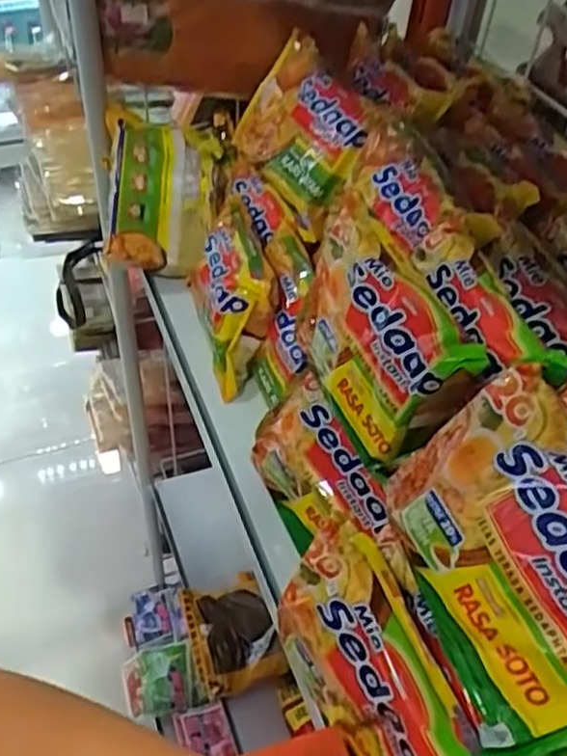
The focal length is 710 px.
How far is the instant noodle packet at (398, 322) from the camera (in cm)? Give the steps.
Edges: (325, 228), (470, 398)
Real size ≈ 12.8 cm
Size in the image = √((470 − 325)² + (398 − 228)²) = 223 px
Distance from the camera = focal length × real size ÷ size in the image = 710 × 12.8 ÷ 223 = 40.8 cm
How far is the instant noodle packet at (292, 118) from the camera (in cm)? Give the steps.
Edges: (313, 40), (241, 155)
Real size ≈ 10.9 cm
Size in the image = √((313 − 241)² + (155 − 40)²) = 136 px
Distance from the camera = focal length × real size ÷ size in the image = 710 × 10.9 ÷ 136 = 56.9 cm
